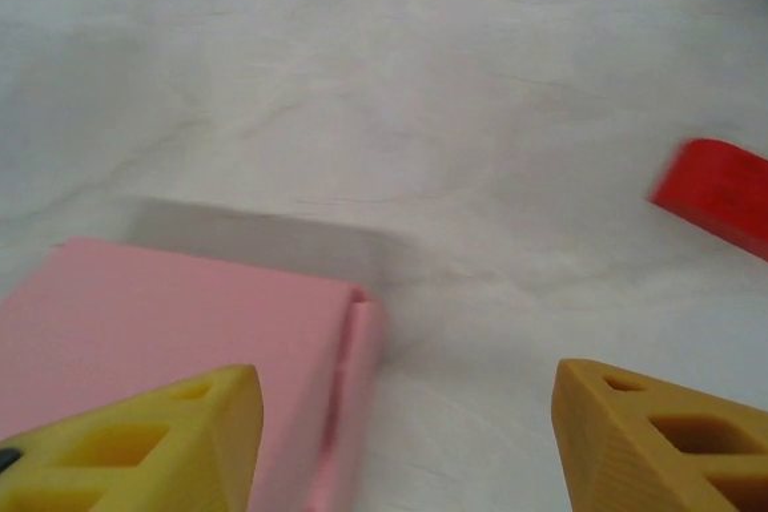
> Were the plain pink thin-cardboard paper box at (112, 322) exchanged with an item placed at the very middle of the picture, in which direction, right or left, would the plain pink thin-cardboard paper box at (112, 322) be carried? Format: JSON
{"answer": "right"}
> If the small red block at (730, 192) were pushed to the left in the image, would it end up nearer the photo's centre? Format: JSON
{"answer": "yes"}
> Hit the plain pink thin-cardboard paper box at (112, 322) sideways toward the farthest side edge of the frame. Which way is that, right or left? Format: JSON
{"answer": "right"}
